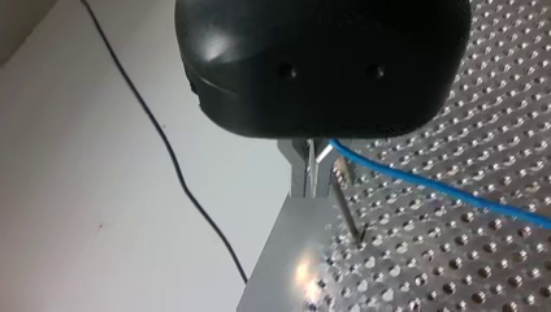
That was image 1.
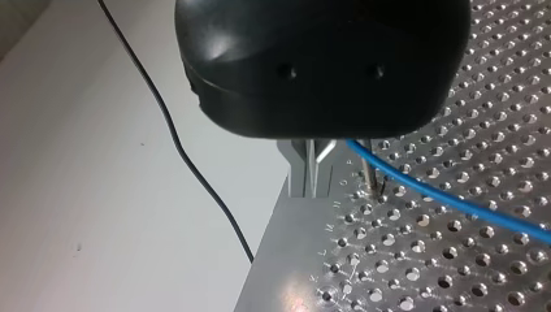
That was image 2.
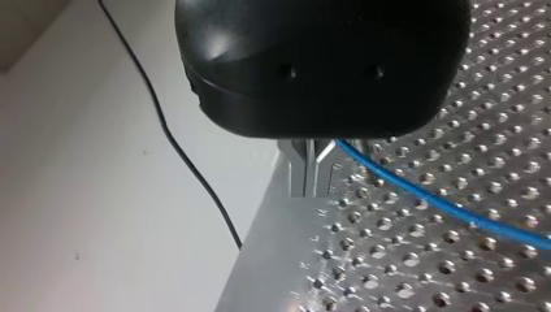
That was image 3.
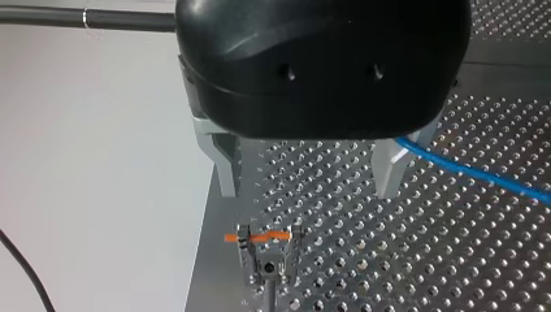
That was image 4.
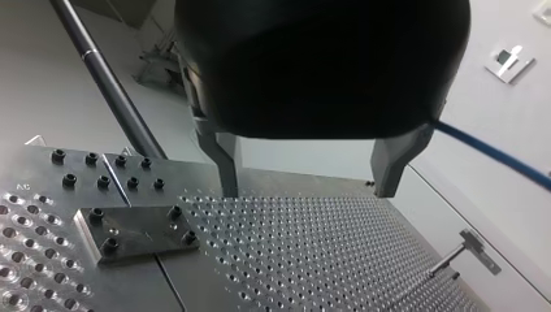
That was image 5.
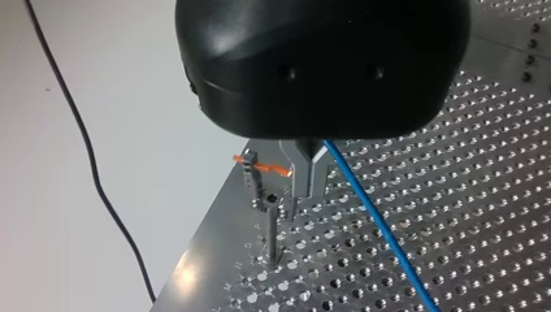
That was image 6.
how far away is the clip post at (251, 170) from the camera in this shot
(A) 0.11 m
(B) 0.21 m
B
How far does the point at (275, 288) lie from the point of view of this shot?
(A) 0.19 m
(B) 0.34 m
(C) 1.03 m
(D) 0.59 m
B
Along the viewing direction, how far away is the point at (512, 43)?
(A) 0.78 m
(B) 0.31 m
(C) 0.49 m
C
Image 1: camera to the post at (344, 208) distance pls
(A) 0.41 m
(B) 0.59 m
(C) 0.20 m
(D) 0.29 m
D
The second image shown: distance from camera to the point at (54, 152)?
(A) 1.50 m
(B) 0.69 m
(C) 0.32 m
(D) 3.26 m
A
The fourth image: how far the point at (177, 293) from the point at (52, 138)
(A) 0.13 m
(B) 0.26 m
B
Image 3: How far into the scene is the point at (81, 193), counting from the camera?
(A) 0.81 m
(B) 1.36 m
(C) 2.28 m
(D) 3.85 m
B
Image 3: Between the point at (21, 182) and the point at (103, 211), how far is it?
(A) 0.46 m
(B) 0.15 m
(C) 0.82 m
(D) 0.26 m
A
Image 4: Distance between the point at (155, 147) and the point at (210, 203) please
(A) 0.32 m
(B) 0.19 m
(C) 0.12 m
C
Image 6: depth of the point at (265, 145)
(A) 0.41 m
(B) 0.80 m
A
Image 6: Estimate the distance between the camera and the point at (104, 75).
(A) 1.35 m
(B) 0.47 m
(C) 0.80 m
B
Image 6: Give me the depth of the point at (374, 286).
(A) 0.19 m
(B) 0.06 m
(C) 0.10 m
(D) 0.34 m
D
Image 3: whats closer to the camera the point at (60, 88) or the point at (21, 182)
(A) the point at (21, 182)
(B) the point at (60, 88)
A
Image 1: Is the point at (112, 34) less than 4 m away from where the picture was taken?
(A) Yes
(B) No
A
